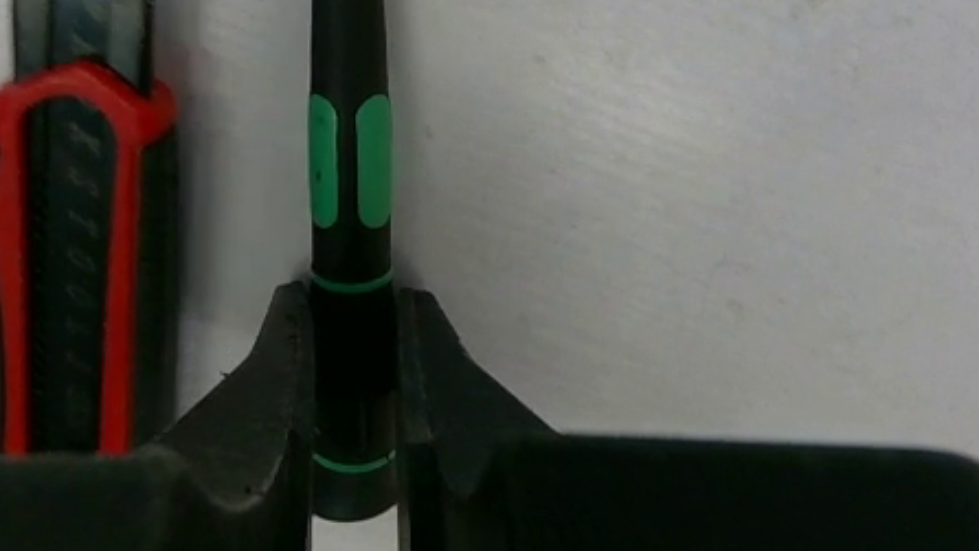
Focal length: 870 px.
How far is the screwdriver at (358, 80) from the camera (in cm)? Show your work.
True span ≈ 1.1 cm
Endpoints: (312, 81), (386, 80)
Apparent span = sqrt((386 - 312)^2 + (81 - 80)^2) = 74 px
Depth = focal length * true span / apparent span = 870 * 1.1 / 74 = 12.9 cm
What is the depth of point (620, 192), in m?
0.14
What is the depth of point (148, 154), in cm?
12.6
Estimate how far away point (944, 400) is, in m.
0.15
